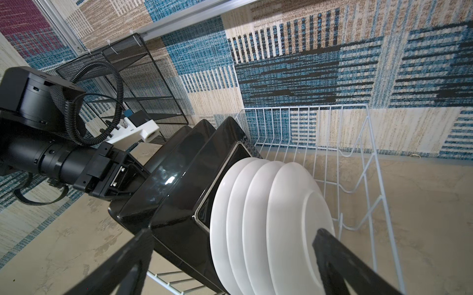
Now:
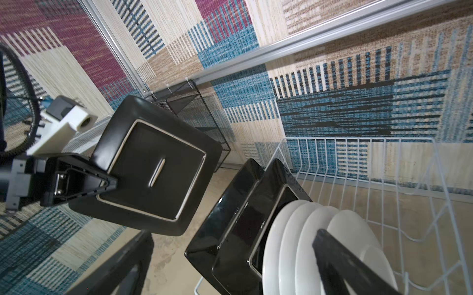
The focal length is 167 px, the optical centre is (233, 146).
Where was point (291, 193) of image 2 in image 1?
[244, 151]
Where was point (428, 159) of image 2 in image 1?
[362, 125]
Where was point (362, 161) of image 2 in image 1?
[312, 130]
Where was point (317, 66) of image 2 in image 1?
[274, 27]
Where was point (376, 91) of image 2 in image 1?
[326, 56]
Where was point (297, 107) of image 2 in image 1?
[255, 73]
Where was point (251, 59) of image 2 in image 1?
[206, 9]
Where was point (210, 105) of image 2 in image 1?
[164, 70]
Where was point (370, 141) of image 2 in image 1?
[318, 109]
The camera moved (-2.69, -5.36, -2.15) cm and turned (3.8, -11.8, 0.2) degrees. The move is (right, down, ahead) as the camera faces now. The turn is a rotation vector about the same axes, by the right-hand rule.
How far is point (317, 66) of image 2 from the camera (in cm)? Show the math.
In image 1: (274, 27)
Lens distortion: small, but non-square pixels can throw off triangulation
Depth ≈ 38.6 cm
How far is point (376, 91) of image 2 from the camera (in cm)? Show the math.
In image 1: (326, 56)
Lens distortion: small, but non-square pixels can throw off triangulation
Depth ≈ 35.4 cm
